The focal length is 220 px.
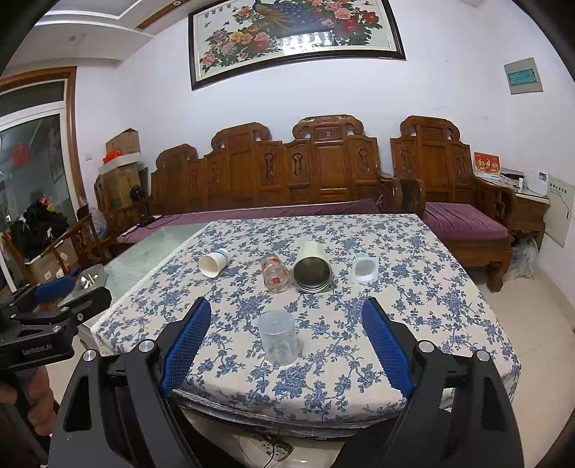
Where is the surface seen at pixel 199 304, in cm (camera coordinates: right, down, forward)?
(-4.6, 3.3, 10.9)

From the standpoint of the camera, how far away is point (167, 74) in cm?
147.6

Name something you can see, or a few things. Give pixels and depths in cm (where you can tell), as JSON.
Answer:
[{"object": "power strip", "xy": [275, 448]}, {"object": "white paper cup", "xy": [213, 264], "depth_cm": 58.9}, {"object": "small white-green cup", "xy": [365, 268], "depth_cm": 48.7}, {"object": "floral tablecloth", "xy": [323, 346], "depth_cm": 35.0}, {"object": "cream steel-lined tumbler", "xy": [312, 270], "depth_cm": 49.4}, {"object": "clear plastic cup", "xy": [279, 337]}]

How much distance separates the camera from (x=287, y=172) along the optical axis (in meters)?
1.583

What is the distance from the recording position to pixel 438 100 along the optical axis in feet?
3.691

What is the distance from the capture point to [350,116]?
135.7cm

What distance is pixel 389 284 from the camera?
0.473 metres

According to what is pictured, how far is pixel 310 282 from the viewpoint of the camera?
496mm

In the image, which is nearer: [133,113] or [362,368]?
[362,368]

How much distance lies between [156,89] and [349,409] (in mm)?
2646

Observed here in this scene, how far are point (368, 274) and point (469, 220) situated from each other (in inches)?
38.06

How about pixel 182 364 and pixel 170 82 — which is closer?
pixel 182 364

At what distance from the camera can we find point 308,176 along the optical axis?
1552 millimetres

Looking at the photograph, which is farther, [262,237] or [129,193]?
[129,193]

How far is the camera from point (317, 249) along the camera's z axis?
0.519 meters

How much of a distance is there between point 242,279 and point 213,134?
1577 mm

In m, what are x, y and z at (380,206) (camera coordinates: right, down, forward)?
(0.597, -0.232, 1.304)

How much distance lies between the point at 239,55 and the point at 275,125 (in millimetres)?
739
